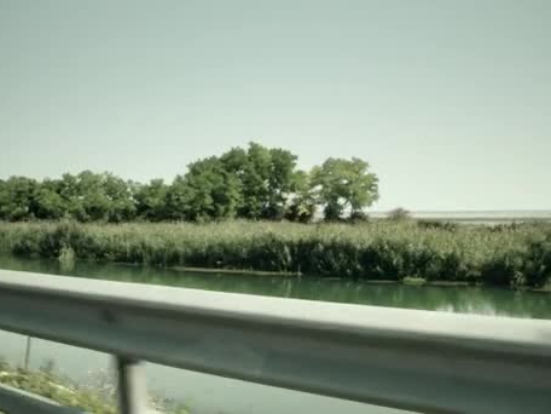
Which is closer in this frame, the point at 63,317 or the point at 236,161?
the point at 63,317

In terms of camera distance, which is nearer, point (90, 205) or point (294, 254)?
point (294, 254)

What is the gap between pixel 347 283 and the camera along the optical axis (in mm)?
19643

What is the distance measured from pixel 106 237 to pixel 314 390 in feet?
88.9

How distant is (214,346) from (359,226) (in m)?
22.6

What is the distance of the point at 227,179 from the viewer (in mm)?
52276

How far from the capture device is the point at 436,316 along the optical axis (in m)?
1.36

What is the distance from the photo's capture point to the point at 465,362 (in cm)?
131

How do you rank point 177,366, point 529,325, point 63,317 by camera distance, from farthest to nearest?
1. point 63,317
2. point 177,366
3. point 529,325

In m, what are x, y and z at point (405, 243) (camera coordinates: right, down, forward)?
(4.87, 1.38, 19.91)

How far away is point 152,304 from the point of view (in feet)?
6.26

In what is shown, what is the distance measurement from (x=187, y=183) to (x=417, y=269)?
3323 cm

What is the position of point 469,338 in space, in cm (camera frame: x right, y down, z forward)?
(46, 31, 127)

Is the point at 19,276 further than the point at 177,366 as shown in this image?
Yes

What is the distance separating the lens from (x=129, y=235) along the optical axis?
27.0 m

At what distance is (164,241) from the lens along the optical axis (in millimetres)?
25531

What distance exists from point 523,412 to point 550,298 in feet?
52.1

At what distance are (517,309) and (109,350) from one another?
14.1m

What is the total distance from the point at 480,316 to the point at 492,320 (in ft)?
0.11

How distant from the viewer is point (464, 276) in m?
18.4

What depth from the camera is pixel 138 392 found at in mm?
2059

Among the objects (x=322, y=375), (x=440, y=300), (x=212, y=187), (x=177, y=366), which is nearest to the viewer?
(x=322, y=375)

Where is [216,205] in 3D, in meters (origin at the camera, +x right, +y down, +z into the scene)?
(-5.49, -0.17, 50.00)
